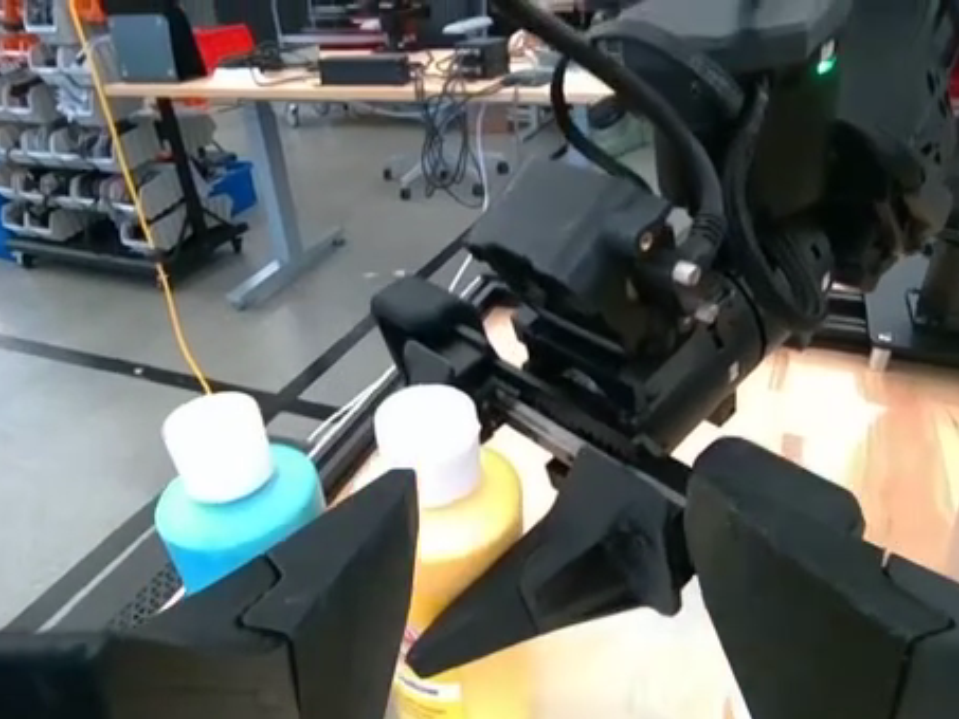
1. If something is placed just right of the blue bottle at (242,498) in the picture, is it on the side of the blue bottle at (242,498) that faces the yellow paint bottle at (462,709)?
yes
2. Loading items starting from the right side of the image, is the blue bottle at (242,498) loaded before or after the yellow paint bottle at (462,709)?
after
